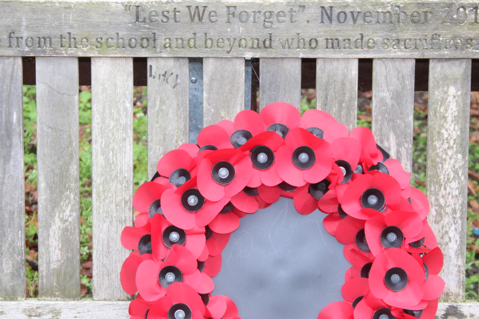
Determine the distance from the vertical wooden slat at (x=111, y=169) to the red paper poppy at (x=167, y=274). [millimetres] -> 200 mm
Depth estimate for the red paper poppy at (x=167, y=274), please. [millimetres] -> 963 mm
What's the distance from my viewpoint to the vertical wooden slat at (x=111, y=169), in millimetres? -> 1066 mm
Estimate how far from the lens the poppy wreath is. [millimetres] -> 994 mm
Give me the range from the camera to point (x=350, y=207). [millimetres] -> 971 mm
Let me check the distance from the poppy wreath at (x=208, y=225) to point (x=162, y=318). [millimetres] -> 138 mm
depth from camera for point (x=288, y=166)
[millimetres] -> 971 mm
